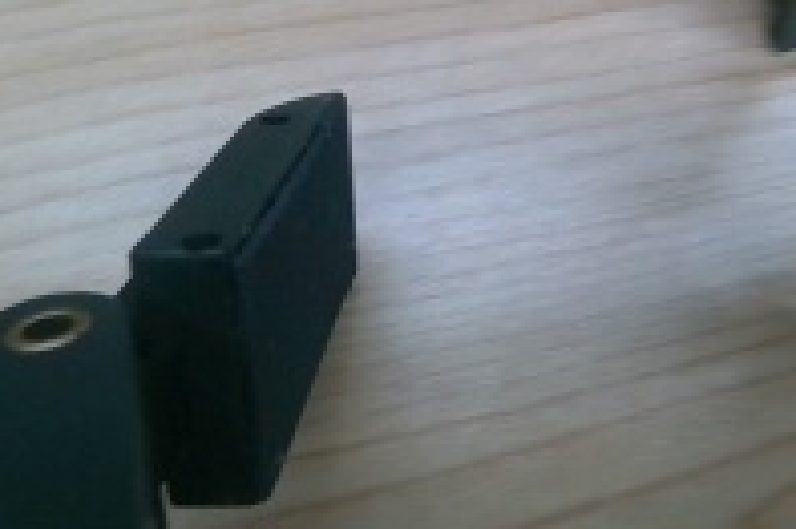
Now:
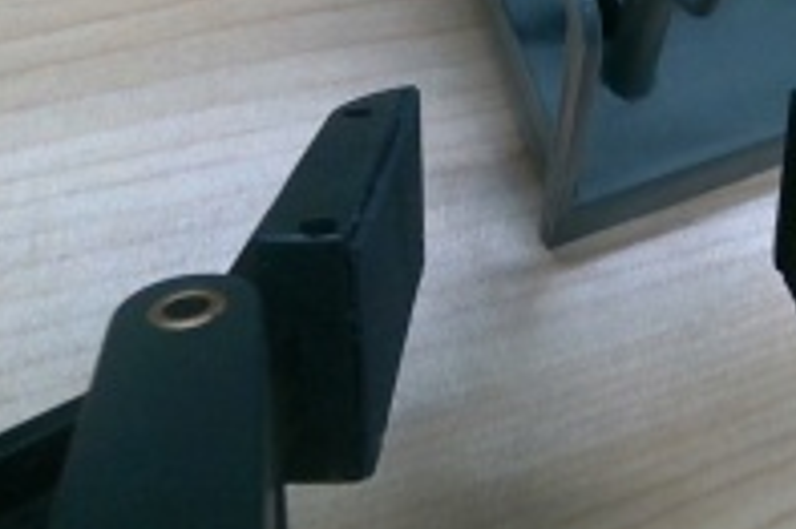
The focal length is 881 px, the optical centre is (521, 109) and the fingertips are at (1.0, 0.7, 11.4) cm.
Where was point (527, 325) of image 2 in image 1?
[729, 134]
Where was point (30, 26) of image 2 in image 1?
out of view
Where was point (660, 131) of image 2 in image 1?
out of view
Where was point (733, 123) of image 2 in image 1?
out of view
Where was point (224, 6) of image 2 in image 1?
out of view
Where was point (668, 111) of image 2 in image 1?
out of view
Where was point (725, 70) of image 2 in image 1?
out of view
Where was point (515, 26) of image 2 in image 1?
out of view
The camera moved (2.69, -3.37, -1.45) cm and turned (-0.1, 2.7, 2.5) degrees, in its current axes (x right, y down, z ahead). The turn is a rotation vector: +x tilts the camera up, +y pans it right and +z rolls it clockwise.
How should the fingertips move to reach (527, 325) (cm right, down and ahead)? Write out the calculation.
In image 1: (729, 134)
Lens distortion: small
Without the rotation = (729, 134) rotated by (0.1, -2.7, -2.5) degrees = (686, 124)
Shift in y = 124 - 325 = -201 px
Pixels from centre = 124 - 109 = 15 px
Depth = (focal length * move down - pixels from centre * move ahead) / shift = (881 * (-3.37) - 15 * (-1.45)) / (-201) = (-2968.97 - (-21.75)) / (-201) = -2947.22 / (-201) = 14.7 cm
Right of the camera = (x - centre x) * depth / focal length = (527 - 521) * 14.7 / 881 = 0.1 cm
Down from the camera = (y - centre y) * depth / focal length = (325 - 109) * 14.7 / 881 = 3.6 cm
Offset = (right, down, depth) - fingertips = (0.1, 3.6, 14.7) - (1.0, 0.7, 11.4) = (-0.9, 2.9, 3.3) cm
Is that point where the fingertips would close? no
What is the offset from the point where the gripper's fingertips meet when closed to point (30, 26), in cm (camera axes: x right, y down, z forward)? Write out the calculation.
In image 1: out of view, so can't triangulate
Depth ≈ 16.3 cm
Right of the camera = (x - centre x) * depth / focal length = (30 - 521) * 16.3 / 881 = -9.1 cm
Down from the camera = (y - centre y) * depth / focal length = (26 - 109) * 16.3 / 881 = -1.5 cm
Offset = (right, down, depth) - fingertips = (-9.1, -1.5, 16.3) - (1.0, 0.7, 11.4) = (-10.1, -2.2, 4.9) cm
Is that point where the fingertips would close? no
